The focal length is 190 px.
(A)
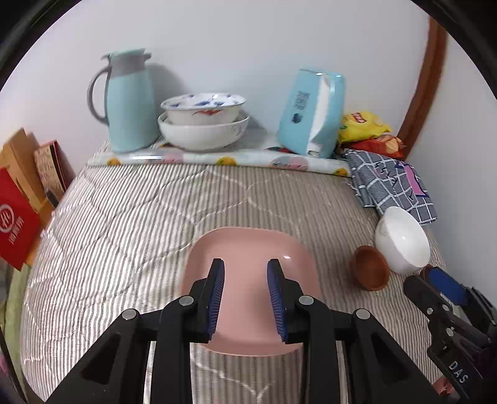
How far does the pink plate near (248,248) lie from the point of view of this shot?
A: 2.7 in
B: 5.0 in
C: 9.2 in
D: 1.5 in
C
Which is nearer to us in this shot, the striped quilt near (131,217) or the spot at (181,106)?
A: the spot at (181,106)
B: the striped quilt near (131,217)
B
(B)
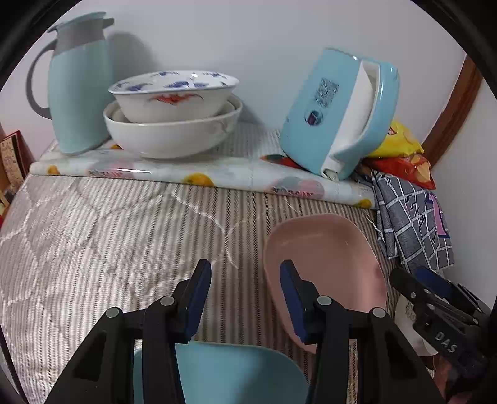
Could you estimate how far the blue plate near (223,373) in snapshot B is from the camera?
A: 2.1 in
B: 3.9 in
B
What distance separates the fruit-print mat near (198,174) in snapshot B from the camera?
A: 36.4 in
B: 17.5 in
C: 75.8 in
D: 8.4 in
D
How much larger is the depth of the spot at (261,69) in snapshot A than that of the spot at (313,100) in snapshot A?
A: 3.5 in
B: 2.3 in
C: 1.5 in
B
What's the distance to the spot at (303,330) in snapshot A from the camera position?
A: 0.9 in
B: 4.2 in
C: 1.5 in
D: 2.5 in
D
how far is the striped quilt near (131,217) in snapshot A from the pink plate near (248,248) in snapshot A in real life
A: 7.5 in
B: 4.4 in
A
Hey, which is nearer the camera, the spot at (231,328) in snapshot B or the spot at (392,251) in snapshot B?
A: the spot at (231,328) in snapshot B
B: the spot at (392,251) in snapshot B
A
